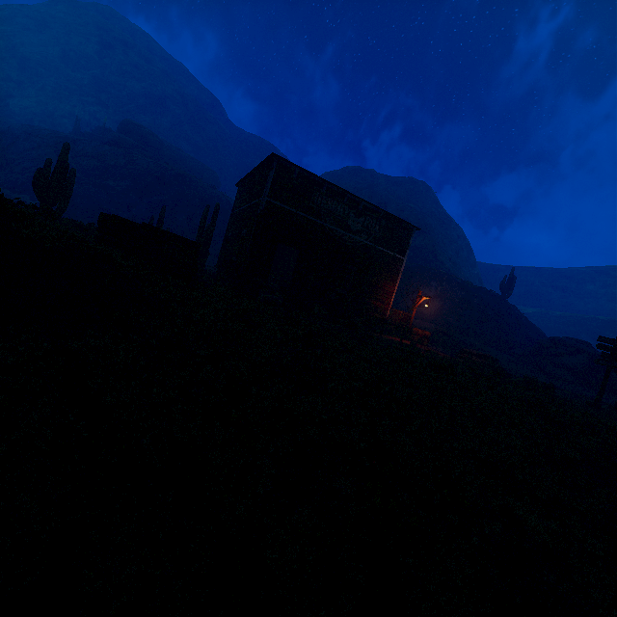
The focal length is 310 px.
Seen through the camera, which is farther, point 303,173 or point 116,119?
point 116,119

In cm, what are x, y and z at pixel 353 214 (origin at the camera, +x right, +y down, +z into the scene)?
(261, -547, 1794)

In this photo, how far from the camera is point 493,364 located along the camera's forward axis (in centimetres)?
1842

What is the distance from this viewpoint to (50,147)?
133 feet

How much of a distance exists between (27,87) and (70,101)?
837cm

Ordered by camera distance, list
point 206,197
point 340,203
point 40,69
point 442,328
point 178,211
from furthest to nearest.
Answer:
point 40,69 → point 206,197 → point 178,211 → point 442,328 → point 340,203

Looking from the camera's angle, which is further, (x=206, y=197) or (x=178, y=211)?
(x=206, y=197)

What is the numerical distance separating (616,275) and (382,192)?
64931 mm

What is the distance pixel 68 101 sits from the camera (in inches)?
2549

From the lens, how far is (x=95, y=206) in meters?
36.2

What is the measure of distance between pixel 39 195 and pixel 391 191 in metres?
55.5

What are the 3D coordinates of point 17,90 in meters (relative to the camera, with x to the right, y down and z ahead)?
(-58.83, -44.19, 62.44)

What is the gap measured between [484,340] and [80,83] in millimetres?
94305

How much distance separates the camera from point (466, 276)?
1957 inches

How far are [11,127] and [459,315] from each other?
64.9 metres

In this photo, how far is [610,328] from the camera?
171ft

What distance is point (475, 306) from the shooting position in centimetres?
3341

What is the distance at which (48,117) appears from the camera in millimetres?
61000

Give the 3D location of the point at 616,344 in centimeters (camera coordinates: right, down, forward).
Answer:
(1381, 162, 1383)

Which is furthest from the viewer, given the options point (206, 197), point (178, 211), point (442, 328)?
point (206, 197)

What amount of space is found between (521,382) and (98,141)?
6173cm

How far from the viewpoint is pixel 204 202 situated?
141 ft
